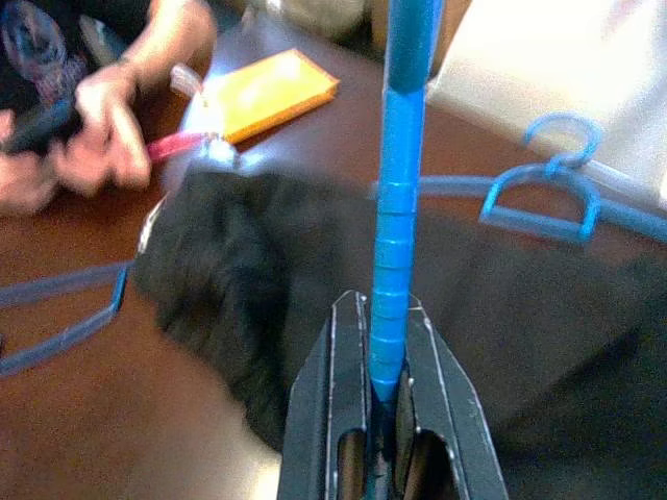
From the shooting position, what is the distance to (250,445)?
0.876 ft

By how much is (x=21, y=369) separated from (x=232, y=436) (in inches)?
7.89

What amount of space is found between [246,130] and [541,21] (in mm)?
370

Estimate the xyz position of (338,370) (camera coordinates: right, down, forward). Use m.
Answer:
(0.000, 0.022, 0.077)

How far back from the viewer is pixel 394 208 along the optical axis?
0.230ft

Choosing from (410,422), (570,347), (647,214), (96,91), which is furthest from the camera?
(96,91)

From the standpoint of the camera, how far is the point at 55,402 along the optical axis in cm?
31.6

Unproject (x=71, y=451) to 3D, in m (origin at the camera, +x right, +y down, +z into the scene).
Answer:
(-0.181, 0.139, 0.290)

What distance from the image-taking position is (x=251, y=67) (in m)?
0.559

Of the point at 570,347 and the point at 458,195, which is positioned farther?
the point at 458,195

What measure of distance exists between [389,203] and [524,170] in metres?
0.332

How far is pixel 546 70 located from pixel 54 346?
1.934ft

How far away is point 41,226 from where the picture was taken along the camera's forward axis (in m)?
0.451

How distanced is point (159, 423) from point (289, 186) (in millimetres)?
189

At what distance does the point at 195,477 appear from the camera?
26.1 cm

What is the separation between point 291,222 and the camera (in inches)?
11.87

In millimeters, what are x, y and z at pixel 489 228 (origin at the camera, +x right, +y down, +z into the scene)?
(119, -16, 333)

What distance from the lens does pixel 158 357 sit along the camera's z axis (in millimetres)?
321

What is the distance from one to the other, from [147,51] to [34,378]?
405 millimetres

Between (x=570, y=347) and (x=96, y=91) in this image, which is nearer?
(x=570, y=347)

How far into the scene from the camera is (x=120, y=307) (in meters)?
0.360

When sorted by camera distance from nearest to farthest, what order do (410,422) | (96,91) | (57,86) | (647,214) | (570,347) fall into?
(410,422) < (570,347) < (647,214) < (96,91) < (57,86)

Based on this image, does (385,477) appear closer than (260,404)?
Yes
